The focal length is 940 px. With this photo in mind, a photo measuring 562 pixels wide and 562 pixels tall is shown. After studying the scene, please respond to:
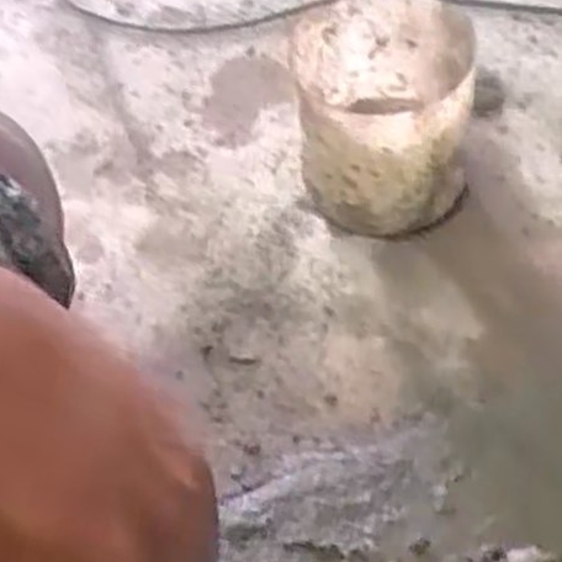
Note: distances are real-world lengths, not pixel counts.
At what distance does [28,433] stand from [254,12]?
3.031 ft

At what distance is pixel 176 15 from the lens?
3.562 feet

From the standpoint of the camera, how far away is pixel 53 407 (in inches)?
9.17

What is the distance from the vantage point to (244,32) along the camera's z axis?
1043 mm

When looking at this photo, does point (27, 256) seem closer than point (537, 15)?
Yes

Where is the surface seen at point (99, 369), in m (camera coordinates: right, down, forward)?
(-0.045, 0.022, 0.243)

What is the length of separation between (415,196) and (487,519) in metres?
0.292

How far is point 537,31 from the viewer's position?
99.2 cm

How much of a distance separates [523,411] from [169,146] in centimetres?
44.5

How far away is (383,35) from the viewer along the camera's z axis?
82.3cm

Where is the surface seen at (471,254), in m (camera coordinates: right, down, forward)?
(0.175, -0.024, 0.848)

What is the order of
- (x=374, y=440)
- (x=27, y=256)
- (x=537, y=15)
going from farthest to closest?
(x=537, y=15) > (x=374, y=440) > (x=27, y=256)

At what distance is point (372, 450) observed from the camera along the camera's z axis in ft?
2.345

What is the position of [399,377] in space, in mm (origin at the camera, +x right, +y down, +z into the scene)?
(98, 79, 769)

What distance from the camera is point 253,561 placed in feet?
2.202

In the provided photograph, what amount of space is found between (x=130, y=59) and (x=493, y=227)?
1.441ft

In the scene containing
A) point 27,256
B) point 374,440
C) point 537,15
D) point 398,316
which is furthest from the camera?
point 537,15

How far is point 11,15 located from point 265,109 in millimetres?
336

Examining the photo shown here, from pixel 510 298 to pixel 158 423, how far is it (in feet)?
2.029

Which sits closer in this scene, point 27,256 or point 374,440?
point 27,256

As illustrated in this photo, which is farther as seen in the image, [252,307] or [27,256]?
[252,307]

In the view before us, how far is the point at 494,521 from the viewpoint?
666mm

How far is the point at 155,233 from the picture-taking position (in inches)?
35.72
